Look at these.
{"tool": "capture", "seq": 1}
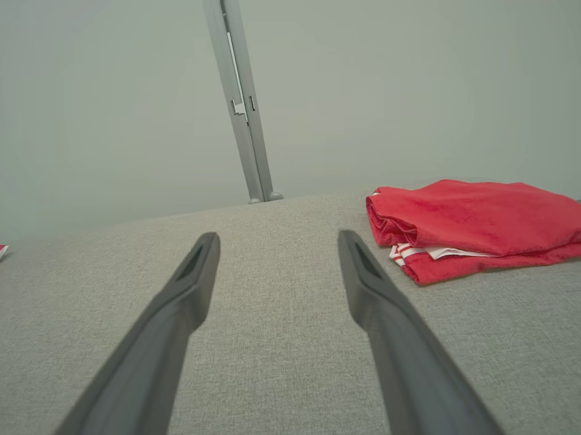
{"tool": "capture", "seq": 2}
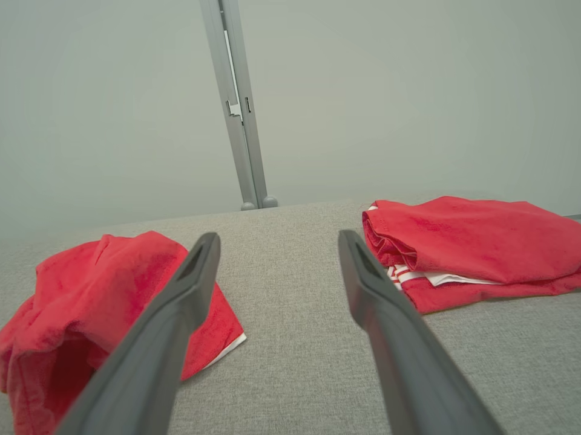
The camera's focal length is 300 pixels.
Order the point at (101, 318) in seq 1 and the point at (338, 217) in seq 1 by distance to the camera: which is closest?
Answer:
the point at (101, 318) in seq 1
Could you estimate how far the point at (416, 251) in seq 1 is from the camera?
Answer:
11.8 inches
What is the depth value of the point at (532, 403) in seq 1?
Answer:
7.7 inches
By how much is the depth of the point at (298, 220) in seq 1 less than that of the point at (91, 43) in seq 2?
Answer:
6.6 inches
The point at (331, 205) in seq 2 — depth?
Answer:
18.1 inches
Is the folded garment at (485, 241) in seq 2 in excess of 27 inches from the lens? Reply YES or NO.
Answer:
NO
